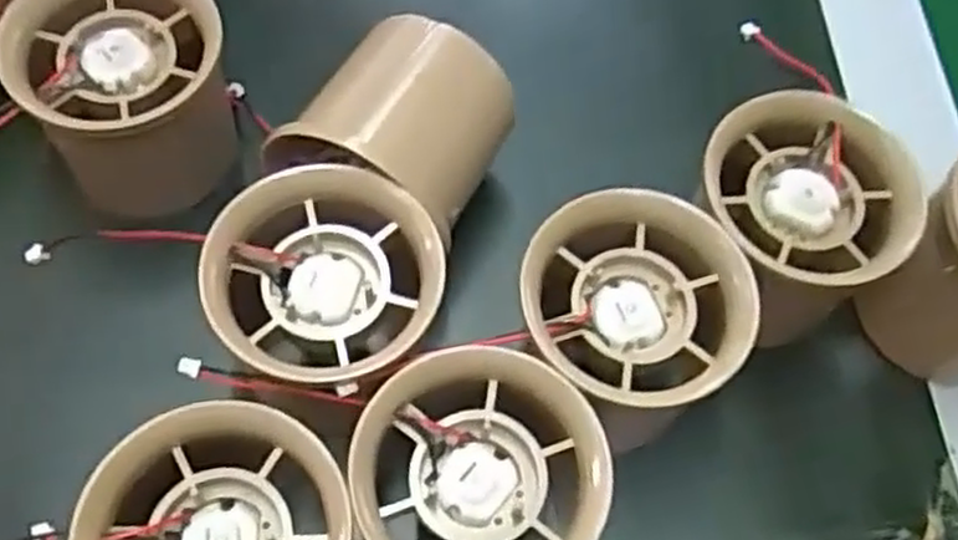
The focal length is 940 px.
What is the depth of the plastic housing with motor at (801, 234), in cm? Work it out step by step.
Endpoints: (746, 101), (828, 318)
Real size ≈ 6.4 cm
Apparent size = √((828 − 746)² + (318 − 101)²) = 232 px
Distance from the camera = focal length × real size / apparent size = 940 × 6.4 / 232 = 25.9 cm
